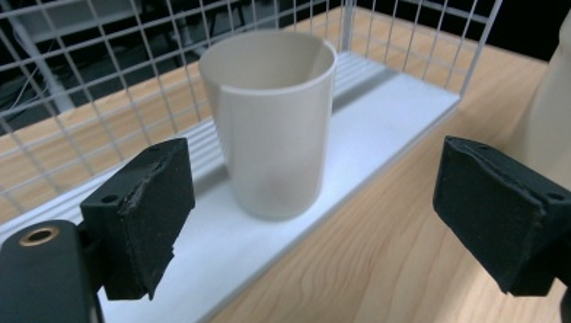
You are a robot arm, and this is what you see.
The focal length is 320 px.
Length of the straight line joining the surface at x=72, y=106 and the cup located at x=271, y=128 in cm? If something is missing from the image, reply "N/A". Answer: 171.5 centimeters
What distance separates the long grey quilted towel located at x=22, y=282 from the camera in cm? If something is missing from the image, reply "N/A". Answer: N/A
